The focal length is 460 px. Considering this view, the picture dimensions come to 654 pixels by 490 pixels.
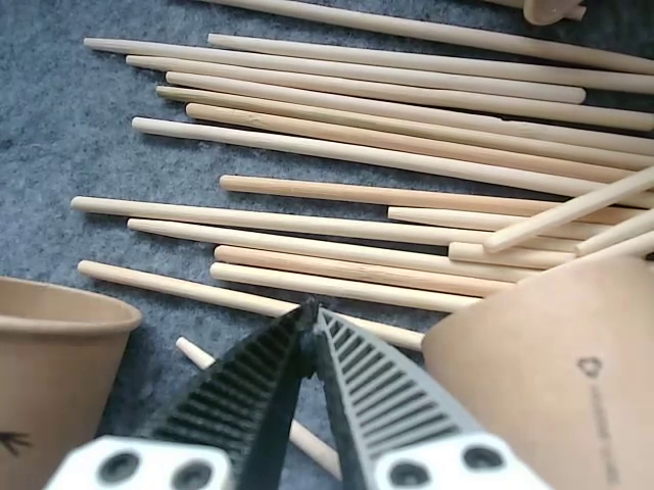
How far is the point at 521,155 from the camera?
0.149m

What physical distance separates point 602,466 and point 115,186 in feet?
0.569

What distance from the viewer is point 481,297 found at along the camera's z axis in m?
0.142

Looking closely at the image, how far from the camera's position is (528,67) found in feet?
0.507

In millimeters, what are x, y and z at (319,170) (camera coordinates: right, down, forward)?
(-2, -27, 164)

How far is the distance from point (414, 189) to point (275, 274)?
55 millimetres

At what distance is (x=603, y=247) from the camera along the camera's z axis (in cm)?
13.8

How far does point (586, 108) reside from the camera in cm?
14.8

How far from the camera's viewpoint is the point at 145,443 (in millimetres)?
77

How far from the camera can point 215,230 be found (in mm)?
163

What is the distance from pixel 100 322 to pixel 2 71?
0.131 meters

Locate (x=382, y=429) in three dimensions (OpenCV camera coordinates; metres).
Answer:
(0.010, 0.033, 0.084)

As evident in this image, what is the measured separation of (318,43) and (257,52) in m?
0.024

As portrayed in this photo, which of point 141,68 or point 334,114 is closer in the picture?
point 334,114

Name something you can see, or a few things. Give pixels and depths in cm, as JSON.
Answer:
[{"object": "pale wooden chopsticks", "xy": [307, 190], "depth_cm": 16.0}]

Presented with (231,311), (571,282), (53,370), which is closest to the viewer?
(571,282)

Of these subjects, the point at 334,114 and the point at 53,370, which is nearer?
the point at 53,370

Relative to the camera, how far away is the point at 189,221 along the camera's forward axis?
16.8 centimetres
